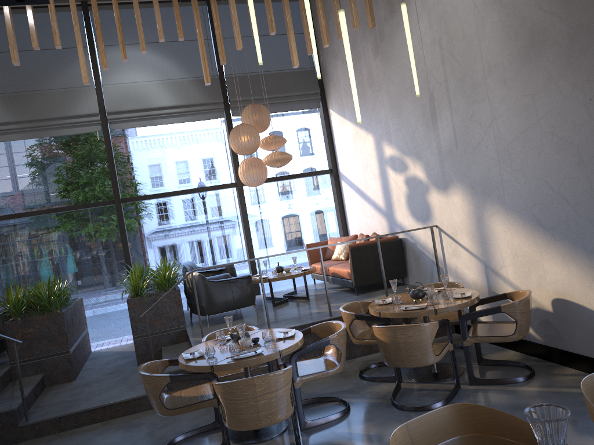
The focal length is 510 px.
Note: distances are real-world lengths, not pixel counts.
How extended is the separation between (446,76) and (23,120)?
646cm

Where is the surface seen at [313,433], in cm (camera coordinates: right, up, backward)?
(14, -174, -425)

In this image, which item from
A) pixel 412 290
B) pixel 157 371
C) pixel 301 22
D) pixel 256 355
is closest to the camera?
pixel 256 355

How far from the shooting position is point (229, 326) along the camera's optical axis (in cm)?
471

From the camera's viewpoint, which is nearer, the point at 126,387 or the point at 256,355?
the point at 256,355

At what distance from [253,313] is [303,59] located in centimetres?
492

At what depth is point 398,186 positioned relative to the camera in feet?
24.3

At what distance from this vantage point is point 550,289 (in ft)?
15.9

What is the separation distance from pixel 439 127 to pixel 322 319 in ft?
8.82

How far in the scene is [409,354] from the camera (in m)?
4.28

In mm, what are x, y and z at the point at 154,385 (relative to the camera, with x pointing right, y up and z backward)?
(-1124, -1285, -4062)

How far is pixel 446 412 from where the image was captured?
1.78 metres

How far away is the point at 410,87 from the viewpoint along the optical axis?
21.8 ft

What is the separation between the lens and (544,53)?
14.6 feet

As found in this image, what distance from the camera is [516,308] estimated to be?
178 inches

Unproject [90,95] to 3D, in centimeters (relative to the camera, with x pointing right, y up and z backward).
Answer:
(-341, 209, -848)

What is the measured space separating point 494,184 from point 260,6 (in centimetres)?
598

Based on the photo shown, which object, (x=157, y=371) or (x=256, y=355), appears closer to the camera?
(x=256, y=355)

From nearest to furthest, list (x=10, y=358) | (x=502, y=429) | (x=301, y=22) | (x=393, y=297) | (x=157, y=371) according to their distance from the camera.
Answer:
(x=502, y=429), (x=157, y=371), (x=393, y=297), (x=10, y=358), (x=301, y=22)

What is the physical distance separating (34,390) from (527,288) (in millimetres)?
5562

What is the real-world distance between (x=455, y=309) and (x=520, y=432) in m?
3.09

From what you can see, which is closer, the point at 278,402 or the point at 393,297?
the point at 278,402

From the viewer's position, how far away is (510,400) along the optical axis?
4.25 meters
